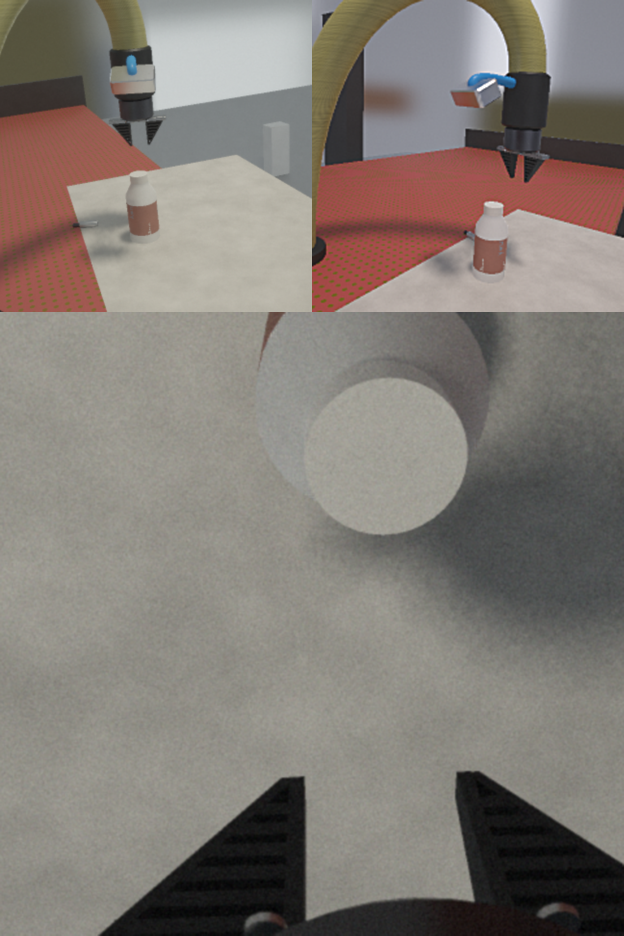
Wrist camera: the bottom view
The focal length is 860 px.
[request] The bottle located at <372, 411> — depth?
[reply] 15.3 centimeters
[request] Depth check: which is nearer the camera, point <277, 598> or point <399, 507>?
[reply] point <399, 507>
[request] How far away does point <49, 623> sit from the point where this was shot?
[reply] 30.8 centimeters
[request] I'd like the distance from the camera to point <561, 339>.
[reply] 26.0 centimeters
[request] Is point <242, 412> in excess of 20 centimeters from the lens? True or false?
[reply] true
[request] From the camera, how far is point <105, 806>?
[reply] 35.2 centimeters
